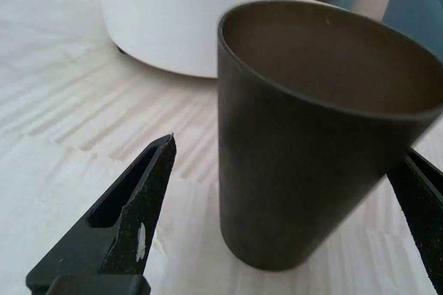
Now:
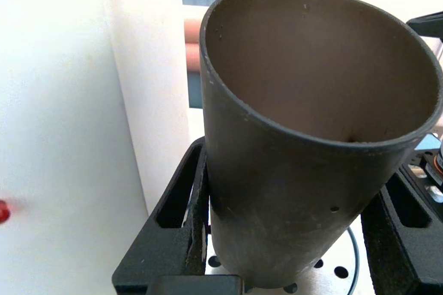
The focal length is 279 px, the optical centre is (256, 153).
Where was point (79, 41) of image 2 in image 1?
out of view
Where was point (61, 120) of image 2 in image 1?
out of view
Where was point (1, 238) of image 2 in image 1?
out of view
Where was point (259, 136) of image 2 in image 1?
on the gripper
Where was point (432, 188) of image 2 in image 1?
out of view
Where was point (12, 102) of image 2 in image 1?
out of view
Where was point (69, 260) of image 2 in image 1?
out of view
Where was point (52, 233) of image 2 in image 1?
out of view
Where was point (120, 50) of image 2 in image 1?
out of view
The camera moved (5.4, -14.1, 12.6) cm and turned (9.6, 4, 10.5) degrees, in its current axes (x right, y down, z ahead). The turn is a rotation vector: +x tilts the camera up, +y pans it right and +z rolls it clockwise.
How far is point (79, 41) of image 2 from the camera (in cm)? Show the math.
Same point in image 1: out of view, so can't triangulate
Depth by eye ≈ 8.7 cm
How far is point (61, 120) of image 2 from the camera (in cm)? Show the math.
Same point in image 1: out of view, so can't triangulate
Depth by eye ≈ 8.9 cm
